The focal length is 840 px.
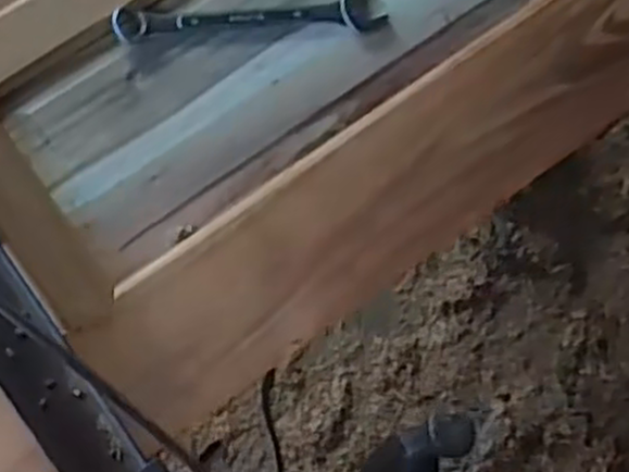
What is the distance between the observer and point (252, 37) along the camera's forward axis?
63.5cm

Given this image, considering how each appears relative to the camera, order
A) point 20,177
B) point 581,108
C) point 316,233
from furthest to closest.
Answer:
1. point 581,108
2. point 316,233
3. point 20,177

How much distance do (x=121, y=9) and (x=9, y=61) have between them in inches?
3.46

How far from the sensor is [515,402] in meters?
1.431

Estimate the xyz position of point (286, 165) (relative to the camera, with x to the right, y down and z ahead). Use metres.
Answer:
(-0.024, -0.050, 0.632)

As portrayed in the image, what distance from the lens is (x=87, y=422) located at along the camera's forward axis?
0.524 meters

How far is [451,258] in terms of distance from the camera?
4.720 ft

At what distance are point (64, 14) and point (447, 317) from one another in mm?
959

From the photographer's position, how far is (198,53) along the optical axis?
61.9 centimetres

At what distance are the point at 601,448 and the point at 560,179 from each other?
0.431 meters

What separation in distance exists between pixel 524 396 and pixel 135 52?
1.027m

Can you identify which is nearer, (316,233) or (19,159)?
(19,159)

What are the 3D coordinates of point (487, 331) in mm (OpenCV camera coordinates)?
(269, 158, 1449)

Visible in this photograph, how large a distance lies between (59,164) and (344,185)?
0.208 m

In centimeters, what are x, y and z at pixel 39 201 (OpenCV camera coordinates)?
(-19.0, -2.5, 56.6)

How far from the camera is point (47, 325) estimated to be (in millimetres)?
517

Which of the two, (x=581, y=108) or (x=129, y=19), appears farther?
(x=581, y=108)

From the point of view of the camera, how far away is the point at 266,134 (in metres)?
0.631

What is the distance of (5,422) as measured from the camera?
0.521 metres

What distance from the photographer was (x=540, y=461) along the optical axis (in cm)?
141.7

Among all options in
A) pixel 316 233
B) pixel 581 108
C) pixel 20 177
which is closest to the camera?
pixel 20 177

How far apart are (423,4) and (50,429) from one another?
422 mm
